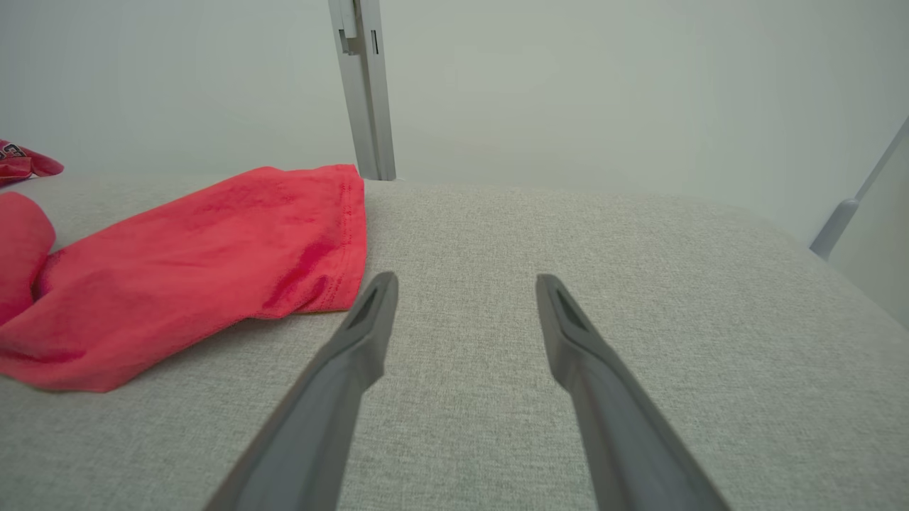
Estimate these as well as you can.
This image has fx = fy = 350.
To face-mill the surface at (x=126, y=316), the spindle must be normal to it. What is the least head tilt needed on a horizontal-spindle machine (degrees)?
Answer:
63
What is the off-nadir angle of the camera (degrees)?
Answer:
53
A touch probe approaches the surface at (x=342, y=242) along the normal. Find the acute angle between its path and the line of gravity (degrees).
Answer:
28
